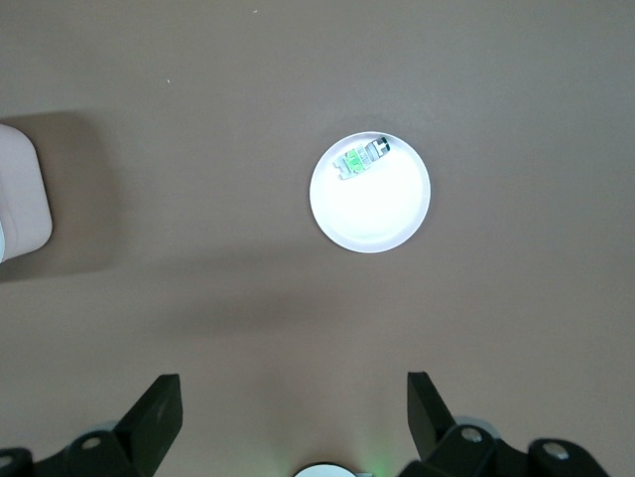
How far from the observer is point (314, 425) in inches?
26.43

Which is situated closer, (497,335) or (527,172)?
(527,172)

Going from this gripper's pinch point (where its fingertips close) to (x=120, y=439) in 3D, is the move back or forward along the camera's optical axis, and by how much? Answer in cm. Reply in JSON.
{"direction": "back", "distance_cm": 5.2}

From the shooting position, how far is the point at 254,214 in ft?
2.017

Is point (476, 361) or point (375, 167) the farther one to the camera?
point (476, 361)

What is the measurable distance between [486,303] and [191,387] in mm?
521

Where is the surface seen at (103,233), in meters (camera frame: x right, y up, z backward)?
(-0.354, 0.011, -0.625)

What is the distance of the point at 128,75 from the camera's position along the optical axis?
1.920ft

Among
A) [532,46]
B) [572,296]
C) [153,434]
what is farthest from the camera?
[572,296]

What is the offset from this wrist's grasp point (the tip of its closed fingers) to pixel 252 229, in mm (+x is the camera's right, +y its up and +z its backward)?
(-97, 77, -455)

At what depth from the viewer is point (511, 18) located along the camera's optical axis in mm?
561

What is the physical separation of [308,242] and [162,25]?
1.302 ft

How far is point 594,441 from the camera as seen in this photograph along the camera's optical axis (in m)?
0.665

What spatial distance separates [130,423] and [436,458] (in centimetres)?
8.8

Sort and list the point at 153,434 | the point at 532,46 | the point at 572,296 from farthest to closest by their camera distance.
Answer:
the point at 572,296 > the point at 532,46 > the point at 153,434

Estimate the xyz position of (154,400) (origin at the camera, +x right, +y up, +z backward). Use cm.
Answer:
(-5.5, -5.3, -12.7)

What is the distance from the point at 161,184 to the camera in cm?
61.1

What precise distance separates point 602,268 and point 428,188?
320mm

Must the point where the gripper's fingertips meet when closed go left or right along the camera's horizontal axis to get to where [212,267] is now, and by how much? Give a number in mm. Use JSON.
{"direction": "left", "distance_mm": 165}

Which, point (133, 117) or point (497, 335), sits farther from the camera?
point (497, 335)

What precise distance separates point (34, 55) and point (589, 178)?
0.880 metres

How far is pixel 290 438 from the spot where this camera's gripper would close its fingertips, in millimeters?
591

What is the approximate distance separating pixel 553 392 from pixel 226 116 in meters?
0.709

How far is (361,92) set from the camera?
58.2cm

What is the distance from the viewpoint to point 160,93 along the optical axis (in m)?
0.589

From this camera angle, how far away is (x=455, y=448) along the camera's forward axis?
99mm

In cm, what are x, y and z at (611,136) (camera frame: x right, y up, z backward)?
(44.8, 15.9, -58.3)
